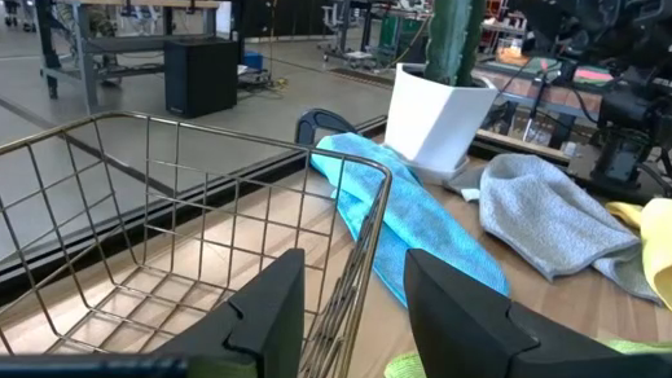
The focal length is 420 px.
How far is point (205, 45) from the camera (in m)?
3.175
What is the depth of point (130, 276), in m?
0.332
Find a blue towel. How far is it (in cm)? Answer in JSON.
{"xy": [421, 227], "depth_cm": 43.0}
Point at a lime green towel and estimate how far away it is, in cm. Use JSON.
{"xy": [404, 373], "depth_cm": 27.1}
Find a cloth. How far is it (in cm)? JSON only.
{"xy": [543, 214], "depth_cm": 46.8}
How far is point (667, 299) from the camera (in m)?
0.363
